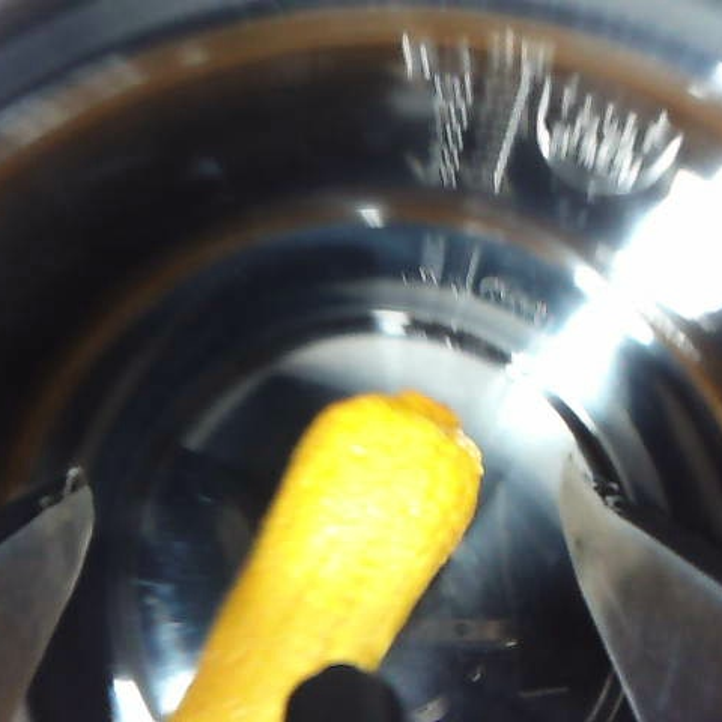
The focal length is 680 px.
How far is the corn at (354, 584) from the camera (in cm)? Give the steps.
Physical span ~ 3.6 cm
Endpoints: (256, 539), (409, 610)
Span in pixels = sqrt((409 - 256)**2 + (610 - 539)**2) = 169 px
Depth = focal length * physical span / span in pixels = 680 * 3.6 / 169 = 14.5 cm
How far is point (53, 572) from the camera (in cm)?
9.5
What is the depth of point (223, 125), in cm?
14.4
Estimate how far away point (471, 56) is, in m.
0.14
